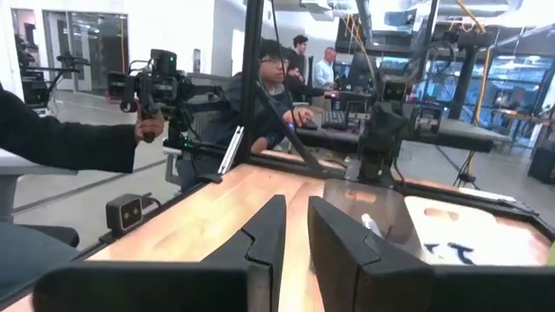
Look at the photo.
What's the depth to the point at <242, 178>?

71.0 cm

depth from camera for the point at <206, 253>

41.0 cm

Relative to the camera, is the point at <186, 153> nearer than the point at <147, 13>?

yes

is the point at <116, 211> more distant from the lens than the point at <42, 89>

no

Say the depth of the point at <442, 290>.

3.5 cm

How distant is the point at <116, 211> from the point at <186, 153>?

48.8 cm

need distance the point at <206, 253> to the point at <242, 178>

31.3 cm

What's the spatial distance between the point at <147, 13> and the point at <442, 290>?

455.1 cm

